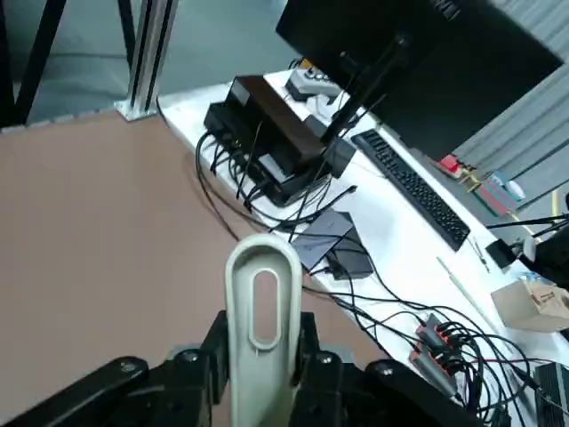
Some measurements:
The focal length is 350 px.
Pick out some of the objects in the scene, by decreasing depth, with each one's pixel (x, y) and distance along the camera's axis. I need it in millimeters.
black keyboard: [420, 196]; 999 mm
cardboard box: [527, 304]; 827 mm
black computer monitor: [468, 61]; 694 mm

